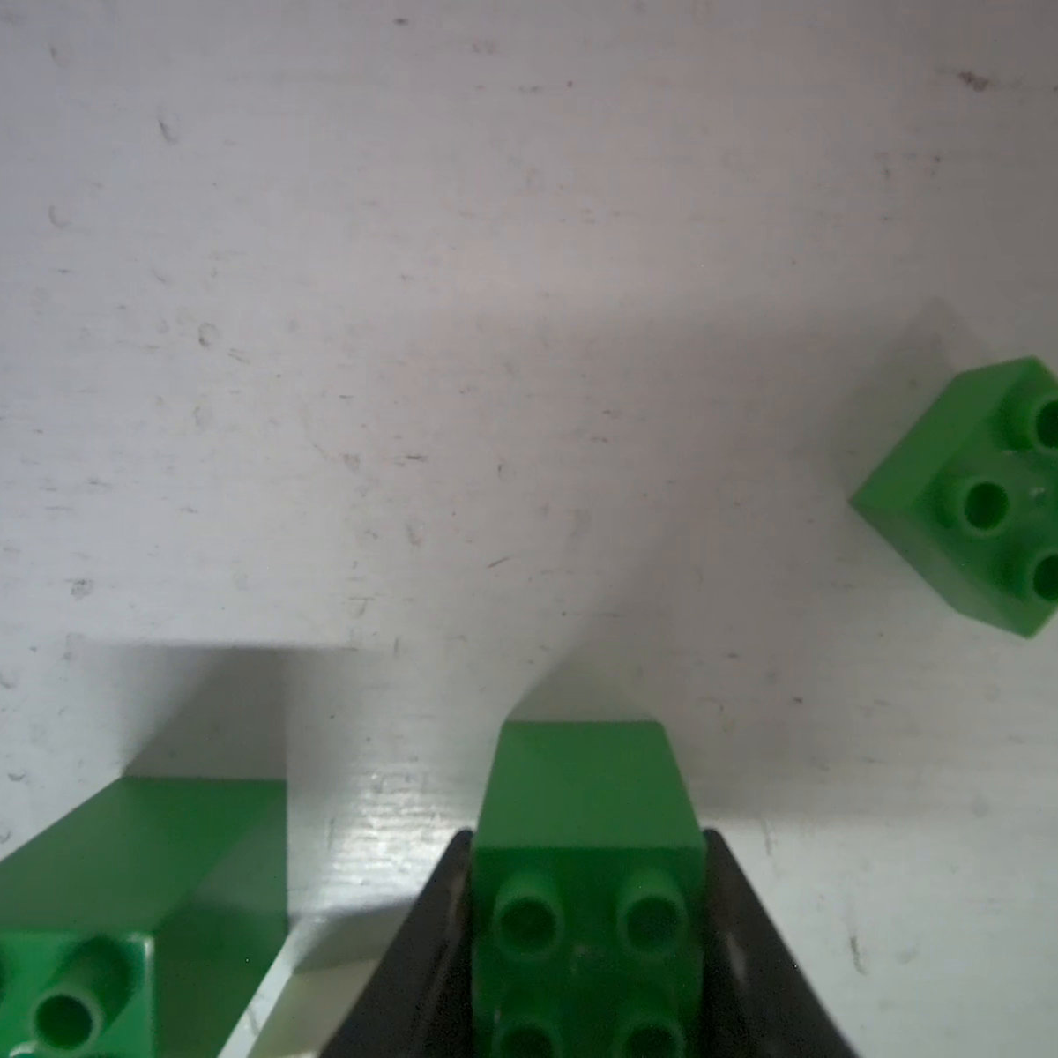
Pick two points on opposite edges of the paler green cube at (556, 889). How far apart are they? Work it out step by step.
Real size ≈ 3.1 cm
Edges: (473, 889), (703, 889)
Size in the image = 703 − 473 = 230 px
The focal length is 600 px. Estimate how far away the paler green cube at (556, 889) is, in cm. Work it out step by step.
Distance = focal length × real size ÷ size in the image = 600 × 3.1 ÷ 230 = 8.1 cm
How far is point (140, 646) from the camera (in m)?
0.111
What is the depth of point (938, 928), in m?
0.125
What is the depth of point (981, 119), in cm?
11.1
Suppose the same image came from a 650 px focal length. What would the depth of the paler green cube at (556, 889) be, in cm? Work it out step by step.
Distance = focal length × real size ÷ size in the image = 650 × 3.1 ÷ 230 = 8.8 cm
